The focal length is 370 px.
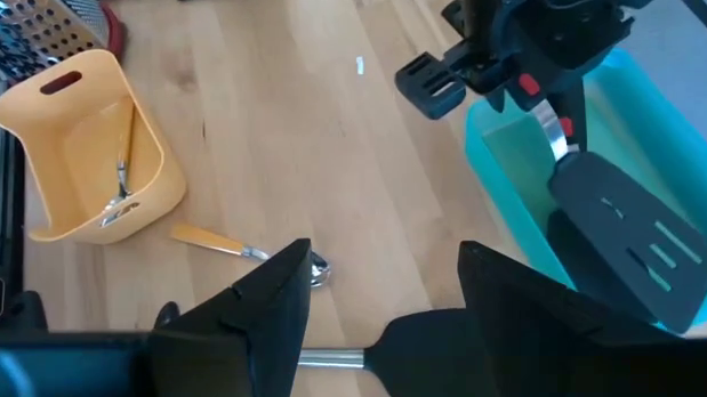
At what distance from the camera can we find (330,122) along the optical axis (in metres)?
0.454

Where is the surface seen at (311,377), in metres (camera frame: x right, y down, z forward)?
(-0.041, 0.173, 0.359)

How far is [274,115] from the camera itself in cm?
46.4

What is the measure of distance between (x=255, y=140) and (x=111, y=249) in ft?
0.670

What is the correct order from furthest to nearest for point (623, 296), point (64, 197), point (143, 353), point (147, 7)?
1. point (147, 7)
2. point (64, 197)
3. point (623, 296)
4. point (143, 353)

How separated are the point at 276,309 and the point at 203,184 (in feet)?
1.323

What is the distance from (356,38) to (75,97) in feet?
1.175

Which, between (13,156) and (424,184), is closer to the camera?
(424,184)

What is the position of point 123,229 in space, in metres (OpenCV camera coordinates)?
(-0.245, 0.034, 0.394)

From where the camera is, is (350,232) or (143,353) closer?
(143,353)

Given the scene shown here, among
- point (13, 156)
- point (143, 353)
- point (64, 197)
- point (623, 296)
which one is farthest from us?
point (13, 156)

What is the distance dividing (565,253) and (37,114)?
615 millimetres

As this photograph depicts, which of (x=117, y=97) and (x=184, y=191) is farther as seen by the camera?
(x=117, y=97)

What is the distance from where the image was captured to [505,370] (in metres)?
0.081

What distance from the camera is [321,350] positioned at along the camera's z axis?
364 mm

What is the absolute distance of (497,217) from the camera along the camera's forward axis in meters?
0.399

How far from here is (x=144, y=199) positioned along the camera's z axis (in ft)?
1.214

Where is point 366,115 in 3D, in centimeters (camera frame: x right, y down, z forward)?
(1.5, -10.2, 45.4)

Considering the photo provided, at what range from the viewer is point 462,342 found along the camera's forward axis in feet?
1.077

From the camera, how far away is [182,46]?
513 millimetres

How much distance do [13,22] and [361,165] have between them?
1.409 ft

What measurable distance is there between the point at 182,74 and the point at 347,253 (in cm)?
33.5

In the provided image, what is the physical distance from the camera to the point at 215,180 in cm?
43.8
